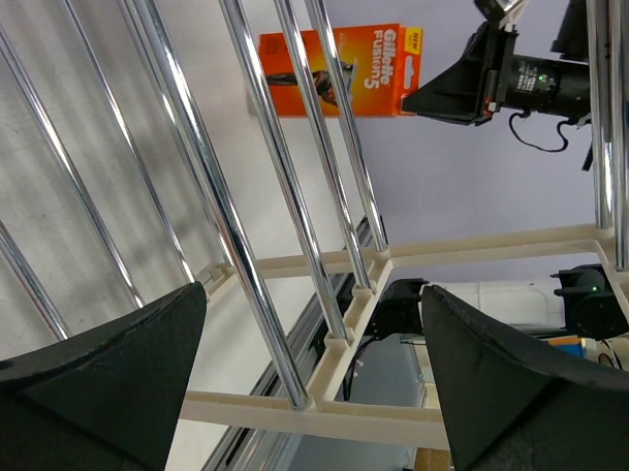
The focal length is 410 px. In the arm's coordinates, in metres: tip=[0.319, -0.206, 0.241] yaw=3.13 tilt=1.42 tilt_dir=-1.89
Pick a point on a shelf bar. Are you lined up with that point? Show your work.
Shelf bar: pixel (28, 92)
Spot straight below the gripper: (260, 296)
Offset right in the picture ≈ -0.021 m
Offset up in the picture ≈ 0.156 m
Picture right, in the arm's axes = (cos(yaw), sin(yaw)) = (cos(3.13), sin(3.13)) = (-1.000, 0.012)
Picture up, in the arm's axes = (-sin(yaw), cos(yaw)) = (-0.012, -1.000)
Move = offset right * picture right + offset up * picture up = -0.021 * (-1.000, 0.012) + 0.156 * (-0.012, -1.000) = (0.019, -0.156) m
Goal = tip + move = (0.319, -0.206) + (0.019, -0.156) = (0.338, -0.362) m
Distance to move = sqrt(0.019^2 + (-0.156)^2) = 0.157 m
Lined up (within 0.02 m)? 0.157 >= 0.02, so no
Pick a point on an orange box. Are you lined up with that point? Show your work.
Orange box: pixel (379, 54)
Spot straight below the gripper: (260, 296)
Offset right in the picture ≈ 0.211 m
Offset up in the picture ≈ 0.316 m
Picture right, in the arm's axes = (cos(yaw), sin(yaw)) = (cos(3.13), sin(3.13)) = (-1.000, 0.012)
Picture up, in the arm's axes = (-sin(yaw), cos(yaw)) = (-0.012, -1.000)
Move = offset right * picture right + offset up * picture up = 0.211 * (-1.000, 0.012) + 0.316 * (-0.012, -1.000) = (-0.215, -0.313) m
Goal = tip + move = (0.319, -0.206) + (-0.215, -0.313) = (0.104, -0.519) m
Distance to move = sqrt((-0.215)^2 + (-0.313)^2) = 0.380 m
Lined up (within 0.02 m)? 0.380 >= 0.02, so no
